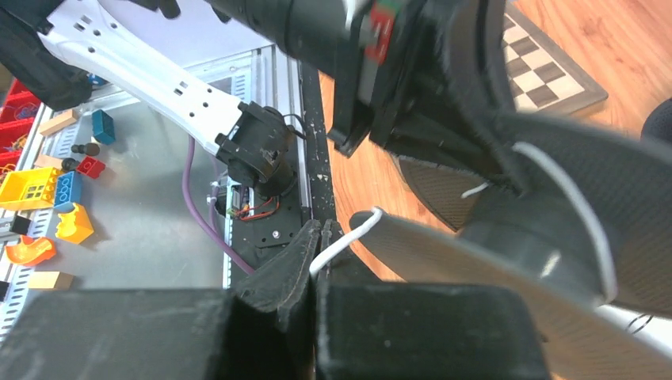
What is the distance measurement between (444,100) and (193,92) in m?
0.316

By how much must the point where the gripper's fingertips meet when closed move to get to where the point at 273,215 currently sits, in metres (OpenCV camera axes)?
(-0.079, 0.022, 0.339)

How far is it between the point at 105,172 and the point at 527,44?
2.398ft

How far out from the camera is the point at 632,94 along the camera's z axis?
17.90 inches

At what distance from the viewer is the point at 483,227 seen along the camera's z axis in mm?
187

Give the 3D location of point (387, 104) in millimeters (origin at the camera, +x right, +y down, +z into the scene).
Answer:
(23, -36, 144)

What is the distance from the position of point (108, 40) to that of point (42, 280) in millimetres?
387

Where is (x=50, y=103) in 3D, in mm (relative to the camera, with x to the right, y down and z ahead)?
(-603, -181, 719)

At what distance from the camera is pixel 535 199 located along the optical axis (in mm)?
172

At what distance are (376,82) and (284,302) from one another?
91 millimetres

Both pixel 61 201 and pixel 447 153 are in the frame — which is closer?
pixel 447 153

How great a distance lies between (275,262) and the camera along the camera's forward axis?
0.097 meters

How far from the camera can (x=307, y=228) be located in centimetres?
13.4

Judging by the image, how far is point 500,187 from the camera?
180mm

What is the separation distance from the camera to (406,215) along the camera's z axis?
1.484 ft

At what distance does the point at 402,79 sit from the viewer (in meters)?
0.130

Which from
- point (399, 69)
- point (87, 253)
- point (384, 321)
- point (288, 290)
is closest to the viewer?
point (384, 321)

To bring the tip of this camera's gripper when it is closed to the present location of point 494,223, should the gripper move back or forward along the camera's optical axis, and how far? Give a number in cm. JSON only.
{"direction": "forward", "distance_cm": 3.4}

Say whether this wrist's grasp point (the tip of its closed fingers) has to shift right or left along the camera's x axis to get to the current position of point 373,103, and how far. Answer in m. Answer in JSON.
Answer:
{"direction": "right", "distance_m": 0.023}

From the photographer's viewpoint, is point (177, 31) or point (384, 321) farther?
point (177, 31)

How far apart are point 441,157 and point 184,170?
0.495 m

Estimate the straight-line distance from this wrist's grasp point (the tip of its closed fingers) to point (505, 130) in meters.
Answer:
0.094

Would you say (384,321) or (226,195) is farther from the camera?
(226,195)

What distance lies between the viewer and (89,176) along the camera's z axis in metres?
0.614

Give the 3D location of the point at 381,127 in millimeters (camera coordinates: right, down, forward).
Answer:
(24, -30, 165)

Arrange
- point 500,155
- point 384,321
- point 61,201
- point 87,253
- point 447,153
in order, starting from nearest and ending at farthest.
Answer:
point 384,321, point 500,155, point 447,153, point 87,253, point 61,201

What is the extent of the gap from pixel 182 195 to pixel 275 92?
0.782 feet
